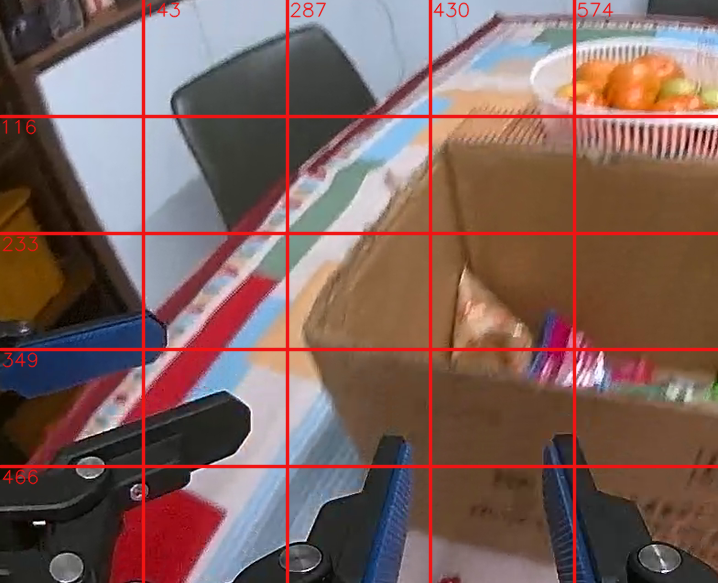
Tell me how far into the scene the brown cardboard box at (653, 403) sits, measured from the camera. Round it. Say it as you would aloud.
Five inches.

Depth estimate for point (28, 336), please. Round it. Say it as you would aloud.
Six inches.

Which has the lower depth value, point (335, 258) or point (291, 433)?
Point (291, 433).

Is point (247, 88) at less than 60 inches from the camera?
Yes.

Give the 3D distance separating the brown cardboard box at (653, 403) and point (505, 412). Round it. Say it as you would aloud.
Two inches.

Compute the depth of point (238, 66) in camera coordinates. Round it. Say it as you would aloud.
Thirty-five inches.

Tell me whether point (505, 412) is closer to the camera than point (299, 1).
Yes.

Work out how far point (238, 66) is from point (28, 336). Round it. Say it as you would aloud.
Thirty-three inches.

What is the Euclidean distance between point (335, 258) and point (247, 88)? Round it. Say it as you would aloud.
Twenty inches.

